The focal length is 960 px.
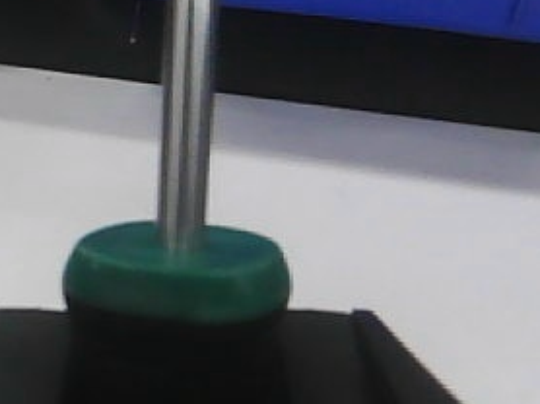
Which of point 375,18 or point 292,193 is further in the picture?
point 375,18

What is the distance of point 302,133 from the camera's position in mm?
704

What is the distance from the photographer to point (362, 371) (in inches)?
4.23

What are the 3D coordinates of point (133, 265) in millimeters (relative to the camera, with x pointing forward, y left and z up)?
(106, 15, -7)

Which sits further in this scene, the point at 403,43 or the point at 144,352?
the point at 403,43

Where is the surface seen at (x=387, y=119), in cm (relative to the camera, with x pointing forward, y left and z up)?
(72.1, -8.7, 6.2)

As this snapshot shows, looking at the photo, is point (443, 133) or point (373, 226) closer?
point (373, 226)

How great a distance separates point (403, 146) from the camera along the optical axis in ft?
2.298

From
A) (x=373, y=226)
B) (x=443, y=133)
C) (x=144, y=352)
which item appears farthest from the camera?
(x=443, y=133)

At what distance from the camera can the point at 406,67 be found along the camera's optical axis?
726mm

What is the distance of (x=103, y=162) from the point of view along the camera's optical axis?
26.51 inches

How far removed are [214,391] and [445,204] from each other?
57.2cm

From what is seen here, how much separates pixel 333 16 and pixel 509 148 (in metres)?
0.162

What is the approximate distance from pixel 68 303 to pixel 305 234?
53.0 cm

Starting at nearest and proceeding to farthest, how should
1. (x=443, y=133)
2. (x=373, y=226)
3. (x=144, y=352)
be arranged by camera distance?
(x=144, y=352)
(x=373, y=226)
(x=443, y=133)

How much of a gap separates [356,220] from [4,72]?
0.984ft

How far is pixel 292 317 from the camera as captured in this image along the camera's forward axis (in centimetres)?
11.6

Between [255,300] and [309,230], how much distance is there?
0.534 metres

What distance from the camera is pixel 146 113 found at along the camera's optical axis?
0.711 metres

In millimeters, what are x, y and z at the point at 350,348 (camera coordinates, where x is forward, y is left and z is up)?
(112, -9, -16)

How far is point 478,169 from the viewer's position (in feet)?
2.260

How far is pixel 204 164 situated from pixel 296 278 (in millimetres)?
500

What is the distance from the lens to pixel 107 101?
71.9 centimetres
